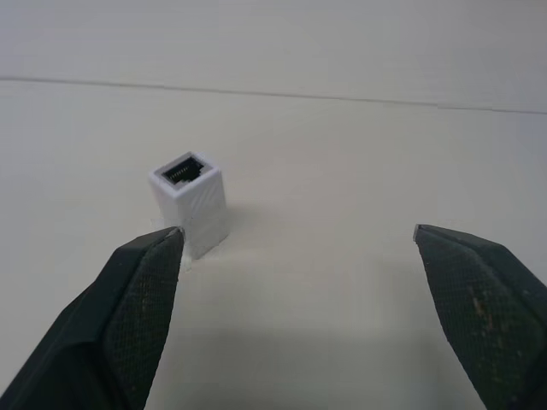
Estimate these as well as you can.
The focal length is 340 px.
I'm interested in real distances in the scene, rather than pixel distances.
How far apart, point to point, are the spot at pixel 91,300 and the spot at pixel 186,213?
Answer: 5.0 centimetres
the depth at the spot at pixel 209,211?
Answer: 11.6 centimetres
closer one? the spot at pixel 167,283 / the spot at pixel 38,351
Answer: the spot at pixel 38,351
Which sits further from the lens, the spot at pixel 186,213 or the spot at pixel 146,373?
Answer: the spot at pixel 186,213
Let me know the depth of the spot at pixel 474,252.
Answer: 7.2 centimetres
Depth of the spot at pixel 91,300 from the viewer?
Answer: 6.1 centimetres
